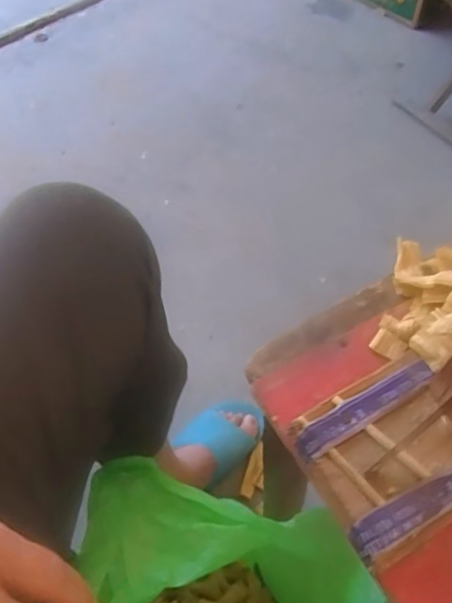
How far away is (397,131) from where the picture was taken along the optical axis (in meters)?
1.256

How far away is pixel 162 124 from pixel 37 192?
0.881 metres

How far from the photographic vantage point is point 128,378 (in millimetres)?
453

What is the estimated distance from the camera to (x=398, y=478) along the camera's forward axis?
0.945 ft

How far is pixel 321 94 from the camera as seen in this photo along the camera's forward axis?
1.335 meters

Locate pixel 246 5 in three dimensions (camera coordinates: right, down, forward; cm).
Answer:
(6.1, -88.3, 159.1)

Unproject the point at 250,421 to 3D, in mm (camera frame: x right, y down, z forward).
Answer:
(34, 167, 765)

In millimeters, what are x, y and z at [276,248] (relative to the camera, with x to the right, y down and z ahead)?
(97, -103, 1041)

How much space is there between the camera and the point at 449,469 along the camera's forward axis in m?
0.289

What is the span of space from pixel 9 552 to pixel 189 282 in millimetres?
767

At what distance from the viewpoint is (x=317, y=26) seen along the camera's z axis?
1.494 meters

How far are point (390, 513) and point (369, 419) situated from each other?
0.168 ft

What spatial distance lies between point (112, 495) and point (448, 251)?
0.315 metres

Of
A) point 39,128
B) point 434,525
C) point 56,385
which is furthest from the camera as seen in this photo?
point 39,128

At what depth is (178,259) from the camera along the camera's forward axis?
1011 mm

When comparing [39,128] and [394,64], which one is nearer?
[39,128]

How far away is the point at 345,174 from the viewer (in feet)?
3.888

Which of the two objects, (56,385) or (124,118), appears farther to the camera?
(124,118)

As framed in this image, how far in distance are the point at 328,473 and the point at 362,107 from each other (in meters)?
1.195

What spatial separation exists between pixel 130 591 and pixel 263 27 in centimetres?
147.1

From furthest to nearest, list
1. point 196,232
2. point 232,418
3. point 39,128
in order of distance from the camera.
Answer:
point 39,128
point 196,232
point 232,418

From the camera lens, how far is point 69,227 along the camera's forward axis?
40.0cm

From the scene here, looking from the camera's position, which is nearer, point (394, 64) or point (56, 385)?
point (56, 385)
